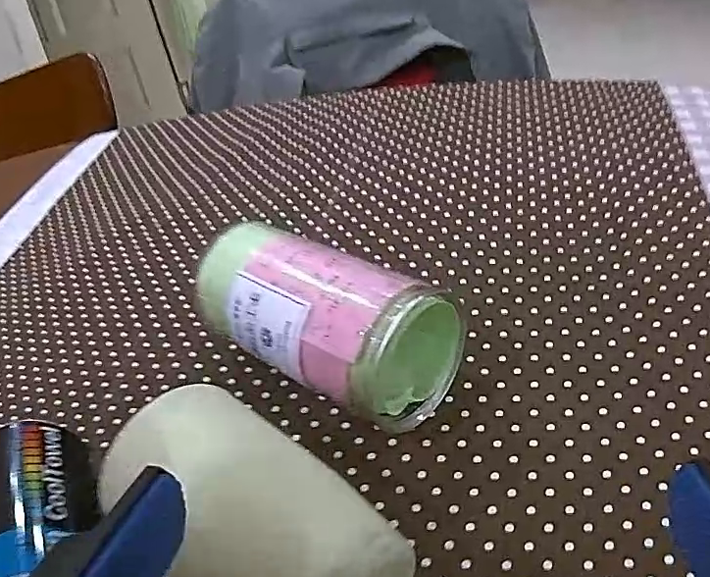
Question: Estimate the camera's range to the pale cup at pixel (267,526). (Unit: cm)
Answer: 18.0 cm

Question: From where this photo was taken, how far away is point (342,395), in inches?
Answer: 10.0 in

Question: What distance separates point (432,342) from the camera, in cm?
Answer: 26.5 cm

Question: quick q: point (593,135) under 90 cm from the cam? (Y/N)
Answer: Y

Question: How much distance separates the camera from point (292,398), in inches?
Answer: 12.1 in

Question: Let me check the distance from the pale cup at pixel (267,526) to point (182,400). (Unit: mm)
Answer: 63 mm

